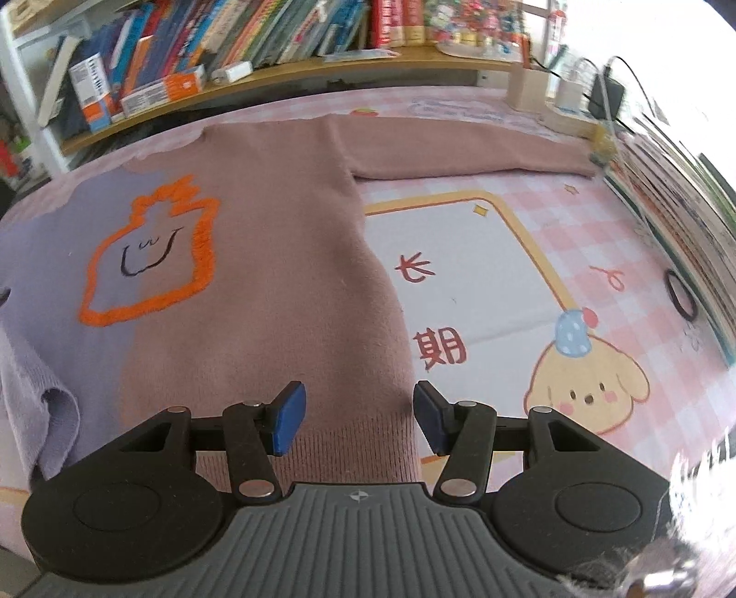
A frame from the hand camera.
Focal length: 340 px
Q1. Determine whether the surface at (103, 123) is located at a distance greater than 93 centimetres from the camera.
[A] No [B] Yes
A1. A

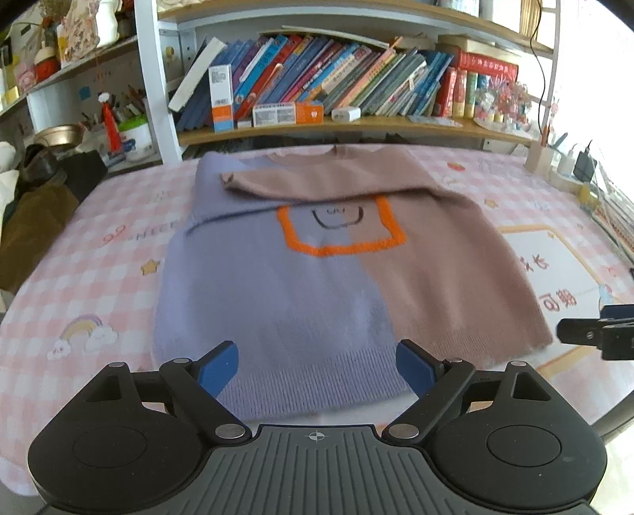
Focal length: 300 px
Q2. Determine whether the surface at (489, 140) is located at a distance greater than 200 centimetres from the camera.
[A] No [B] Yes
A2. A

